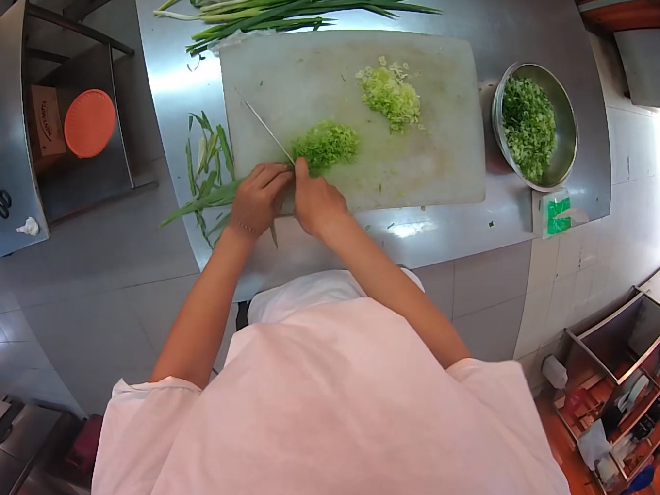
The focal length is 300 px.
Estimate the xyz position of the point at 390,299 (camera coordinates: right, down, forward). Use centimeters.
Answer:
(7.6, 6.4, 36.3)

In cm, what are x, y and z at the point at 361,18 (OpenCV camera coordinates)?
(7.7, -41.7, 42.8)

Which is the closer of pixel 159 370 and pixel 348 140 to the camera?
pixel 159 370

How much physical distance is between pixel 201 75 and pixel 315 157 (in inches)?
10.16

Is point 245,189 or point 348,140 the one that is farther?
point 348,140

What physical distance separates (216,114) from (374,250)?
1.151 ft

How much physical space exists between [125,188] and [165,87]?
0.886 m

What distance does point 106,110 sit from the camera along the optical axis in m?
0.878

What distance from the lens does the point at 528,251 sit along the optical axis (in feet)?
5.516

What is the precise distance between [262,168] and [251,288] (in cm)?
28.6

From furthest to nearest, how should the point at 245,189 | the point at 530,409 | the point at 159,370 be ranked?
the point at 245,189
the point at 159,370
the point at 530,409

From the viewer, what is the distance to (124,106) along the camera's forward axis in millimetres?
924

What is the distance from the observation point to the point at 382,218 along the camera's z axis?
554 mm

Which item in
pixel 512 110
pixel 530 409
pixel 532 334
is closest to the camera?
pixel 530 409

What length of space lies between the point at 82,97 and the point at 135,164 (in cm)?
44.2

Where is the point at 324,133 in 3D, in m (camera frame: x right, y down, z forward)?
(-0.004, -0.187, 0.469)

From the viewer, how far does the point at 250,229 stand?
44.6cm

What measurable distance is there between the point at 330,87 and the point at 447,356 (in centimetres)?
43.9

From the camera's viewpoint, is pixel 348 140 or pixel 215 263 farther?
pixel 348 140

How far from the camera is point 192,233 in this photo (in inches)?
20.45

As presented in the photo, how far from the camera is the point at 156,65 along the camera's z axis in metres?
0.411

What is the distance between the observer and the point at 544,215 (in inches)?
21.37

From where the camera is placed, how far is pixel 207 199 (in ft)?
1.623
